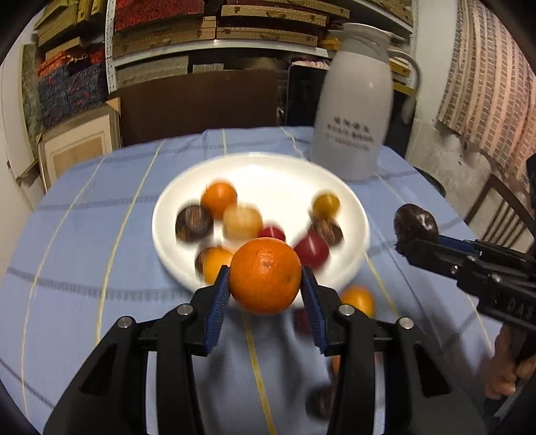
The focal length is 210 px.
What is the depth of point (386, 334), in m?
0.064
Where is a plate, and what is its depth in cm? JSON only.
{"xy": [280, 184], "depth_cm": 31.6}
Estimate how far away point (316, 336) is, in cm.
7.5
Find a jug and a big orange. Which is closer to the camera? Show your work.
Jug: pixel (356, 95), depth ≈ 26.2 cm
Big orange: pixel (265, 274), depth ≈ 10.2 cm
Compare the depths: 10.2 < 26.2
Answer: big orange
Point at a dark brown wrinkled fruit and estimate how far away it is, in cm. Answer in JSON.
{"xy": [414, 222], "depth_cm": 11.4}
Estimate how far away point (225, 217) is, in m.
0.215
